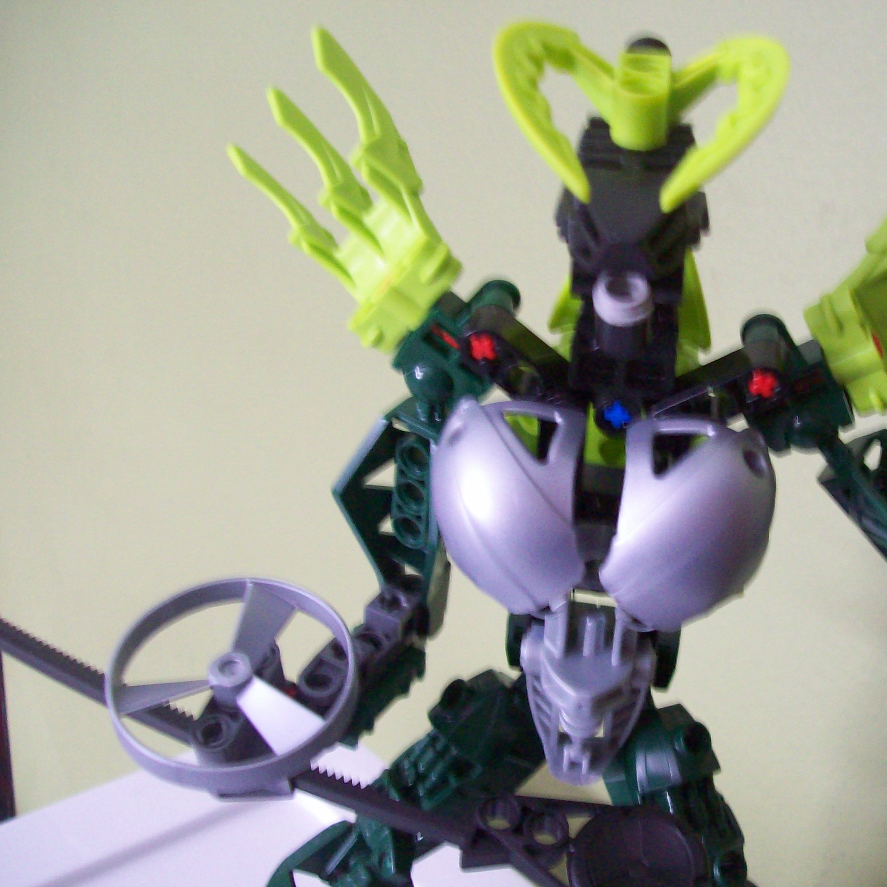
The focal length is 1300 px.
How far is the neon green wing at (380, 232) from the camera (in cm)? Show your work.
Edges: (269, 91), (427, 313)
Real span ~ 5.1 cm
Span in pixels = sqrt((427 - 269)**2 + (313 - 91)**2) = 272 px
Distance from the camera = focal length * real span / span in pixels = 1300 * 5.1 / 272 = 24.4 cm
